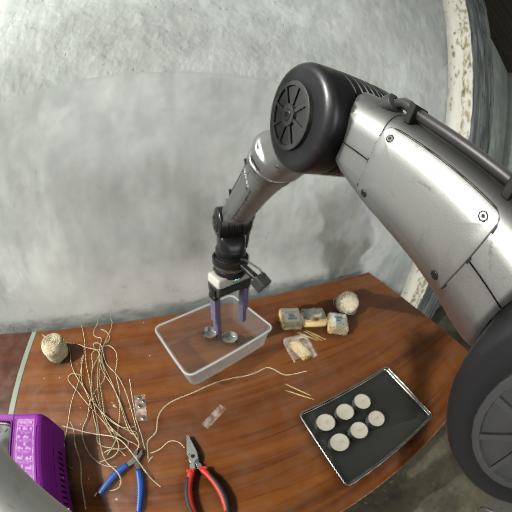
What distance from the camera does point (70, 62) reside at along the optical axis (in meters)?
0.27

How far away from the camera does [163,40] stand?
335mm

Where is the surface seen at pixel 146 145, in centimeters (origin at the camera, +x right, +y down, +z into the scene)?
(-23.5, -23.7, 44.0)

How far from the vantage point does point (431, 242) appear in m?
0.07

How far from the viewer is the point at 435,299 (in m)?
1.23

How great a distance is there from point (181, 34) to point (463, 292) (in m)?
0.61

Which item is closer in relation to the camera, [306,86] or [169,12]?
[306,86]

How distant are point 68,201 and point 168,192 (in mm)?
243

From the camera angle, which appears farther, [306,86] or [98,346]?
[98,346]

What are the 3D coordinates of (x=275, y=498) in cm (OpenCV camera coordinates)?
(3.1, 38.7, 24.0)

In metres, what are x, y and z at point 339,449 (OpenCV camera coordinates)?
(0.147, 0.341, 0.306)

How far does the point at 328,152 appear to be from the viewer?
11.7cm

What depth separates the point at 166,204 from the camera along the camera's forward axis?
0.52m

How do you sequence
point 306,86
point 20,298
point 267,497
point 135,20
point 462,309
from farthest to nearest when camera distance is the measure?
point 20,298, point 135,20, point 267,497, point 306,86, point 462,309

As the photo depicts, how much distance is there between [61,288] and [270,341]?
57.3 cm

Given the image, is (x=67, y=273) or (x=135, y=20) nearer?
(x=135, y=20)

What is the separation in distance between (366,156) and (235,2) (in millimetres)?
601

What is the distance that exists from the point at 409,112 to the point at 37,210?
2.135ft

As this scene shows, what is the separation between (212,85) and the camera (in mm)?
430

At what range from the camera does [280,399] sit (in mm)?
425

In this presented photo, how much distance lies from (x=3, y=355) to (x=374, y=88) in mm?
896

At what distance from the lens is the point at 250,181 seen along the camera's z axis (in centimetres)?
25.4

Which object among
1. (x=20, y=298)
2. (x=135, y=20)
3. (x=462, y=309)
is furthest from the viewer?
(x=20, y=298)
